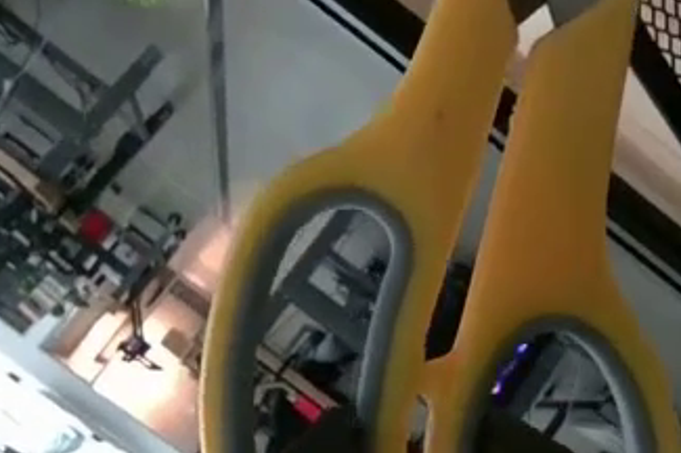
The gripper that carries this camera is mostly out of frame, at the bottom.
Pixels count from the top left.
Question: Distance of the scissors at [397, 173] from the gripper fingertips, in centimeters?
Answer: About 4.4 centimeters

